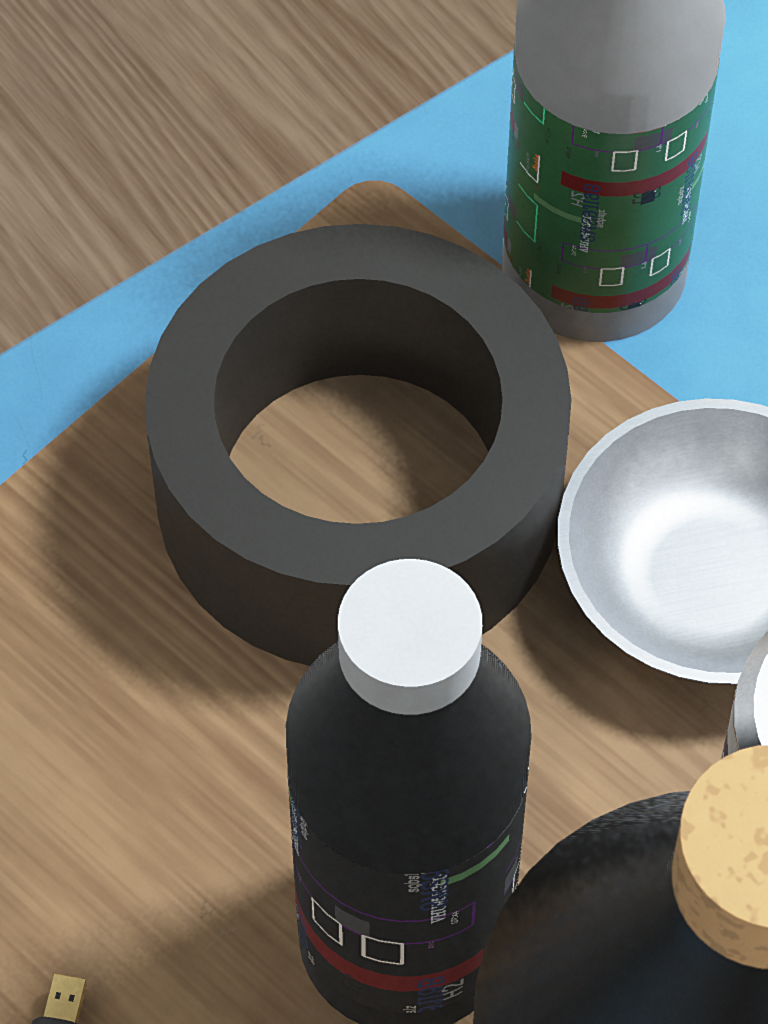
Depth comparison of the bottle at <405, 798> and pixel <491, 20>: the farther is pixel <491, 20>.
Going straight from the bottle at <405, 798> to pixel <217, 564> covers 15.3 cm.
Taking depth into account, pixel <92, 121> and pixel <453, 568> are 134.3 cm apart.
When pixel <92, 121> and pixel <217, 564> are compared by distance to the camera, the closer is pixel <217, 564>.
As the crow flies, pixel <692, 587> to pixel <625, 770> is 5.6 cm.
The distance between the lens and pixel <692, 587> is 82.7 cm.
